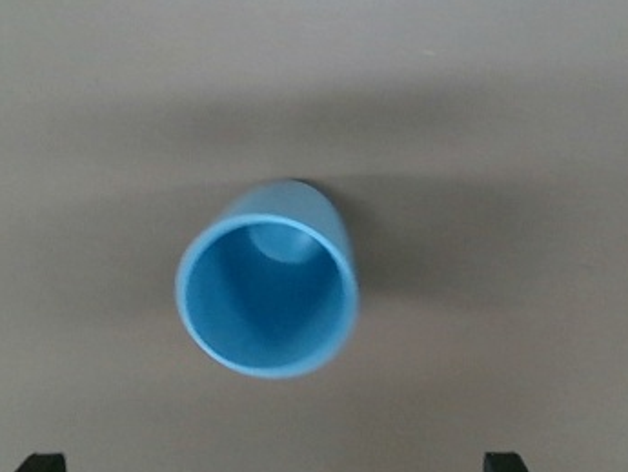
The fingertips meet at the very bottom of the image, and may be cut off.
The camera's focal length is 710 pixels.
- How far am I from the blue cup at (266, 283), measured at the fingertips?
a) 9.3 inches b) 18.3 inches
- a
